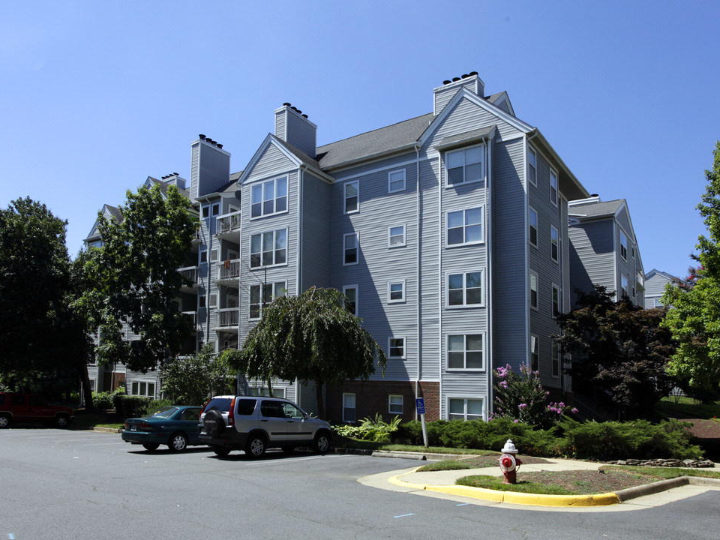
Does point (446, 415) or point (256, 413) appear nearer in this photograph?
point (256, 413)

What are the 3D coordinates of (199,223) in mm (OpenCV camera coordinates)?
(-9749, -2811, 36631)

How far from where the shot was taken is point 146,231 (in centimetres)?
3401

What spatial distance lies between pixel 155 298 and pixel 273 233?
26.5ft

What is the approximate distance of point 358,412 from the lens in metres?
28.7

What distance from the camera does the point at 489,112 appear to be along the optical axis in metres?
27.2

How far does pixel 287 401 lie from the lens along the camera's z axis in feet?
61.1

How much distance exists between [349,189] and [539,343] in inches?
484

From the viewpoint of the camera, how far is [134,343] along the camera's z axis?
33.1m

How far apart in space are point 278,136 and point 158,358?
14211 millimetres

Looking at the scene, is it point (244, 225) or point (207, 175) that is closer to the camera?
point (244, 225)

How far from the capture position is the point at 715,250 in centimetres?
1808

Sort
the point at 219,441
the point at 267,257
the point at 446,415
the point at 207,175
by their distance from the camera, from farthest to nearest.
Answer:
the point at 207,175, the point at 267,257, the point at 446,415, the point at 219,441

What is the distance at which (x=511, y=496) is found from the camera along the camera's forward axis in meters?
10.4

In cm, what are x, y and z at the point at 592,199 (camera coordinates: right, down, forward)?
(1504, -458, 3876)

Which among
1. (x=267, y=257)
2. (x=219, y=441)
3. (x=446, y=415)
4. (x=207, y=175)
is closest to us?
(x=219, y=441)

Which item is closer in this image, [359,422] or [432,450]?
[432,450]

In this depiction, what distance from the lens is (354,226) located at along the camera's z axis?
3086 cm

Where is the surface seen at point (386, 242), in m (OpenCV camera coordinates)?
(1.30, -1.34, 29.42)

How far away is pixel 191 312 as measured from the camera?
37634 mm

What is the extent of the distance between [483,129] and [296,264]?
435 inches

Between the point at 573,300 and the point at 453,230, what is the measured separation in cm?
1135

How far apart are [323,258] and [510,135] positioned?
11166mm
